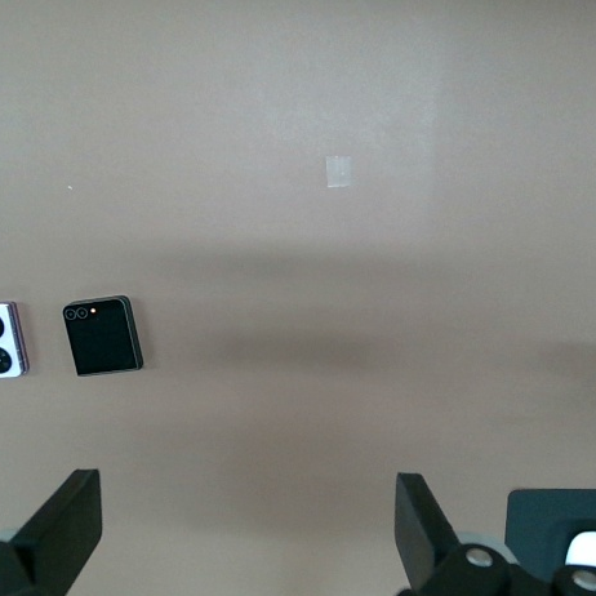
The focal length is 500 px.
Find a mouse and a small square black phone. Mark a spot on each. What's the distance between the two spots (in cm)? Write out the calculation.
Mouse: at (591, 547), depth ≈ 55.6 cm
Small square black phone: at (101, 327), depth ≈ 54.1 cm
Offset across the image ≈ 59.8 cm
Depth offset = 55.6 - 54.1 = 1.5 cm
Straight-line distance = √(offset across the image² + depth offset²) = √(59.8² + 1.5²) = 59.8 cm
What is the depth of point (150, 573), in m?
0.622
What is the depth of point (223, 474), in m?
0.583
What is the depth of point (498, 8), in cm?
45.2
